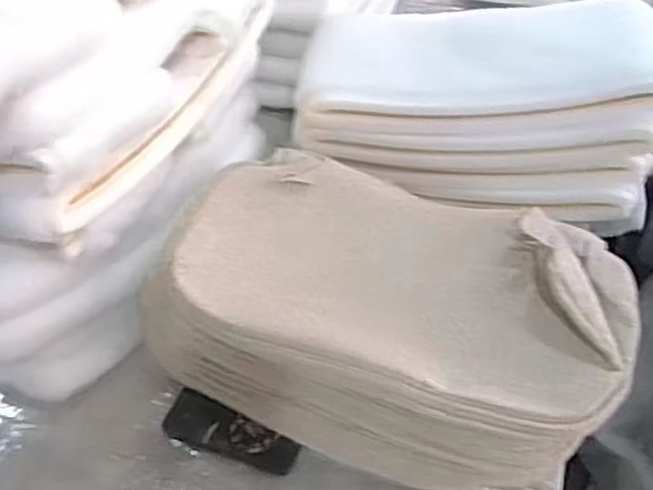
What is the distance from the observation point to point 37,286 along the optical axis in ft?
2.412

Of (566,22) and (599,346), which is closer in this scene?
(599,346)

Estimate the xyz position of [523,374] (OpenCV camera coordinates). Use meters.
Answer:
(0.183, 0.120, 0.635)

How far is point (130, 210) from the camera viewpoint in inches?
29.67

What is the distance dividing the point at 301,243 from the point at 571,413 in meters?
0.329

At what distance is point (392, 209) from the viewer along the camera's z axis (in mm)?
783

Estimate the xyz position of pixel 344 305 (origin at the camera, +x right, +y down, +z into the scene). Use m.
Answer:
(0.019, 0.063, 0.714)

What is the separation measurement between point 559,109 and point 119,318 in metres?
0.587

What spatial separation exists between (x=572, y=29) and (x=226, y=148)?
454mm

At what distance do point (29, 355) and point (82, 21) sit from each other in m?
0.376

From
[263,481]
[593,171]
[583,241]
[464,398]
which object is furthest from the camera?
[593,171]

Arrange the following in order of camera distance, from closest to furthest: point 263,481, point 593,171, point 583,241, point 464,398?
point 464,398, point 583,241, point 263,481, point 593,171

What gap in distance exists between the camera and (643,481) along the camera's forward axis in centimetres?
126.8

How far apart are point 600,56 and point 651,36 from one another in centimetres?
6.2

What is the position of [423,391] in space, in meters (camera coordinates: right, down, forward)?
(0.087, 0.131, 0.615)

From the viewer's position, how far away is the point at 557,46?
825 millimetres

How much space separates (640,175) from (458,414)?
0.445 meters

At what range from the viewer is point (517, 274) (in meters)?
0.701

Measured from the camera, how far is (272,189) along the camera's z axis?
0.793 metres

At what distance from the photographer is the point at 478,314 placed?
2.278 feet

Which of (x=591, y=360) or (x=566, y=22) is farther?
(x=566, y=22)

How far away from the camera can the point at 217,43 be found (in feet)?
2.604
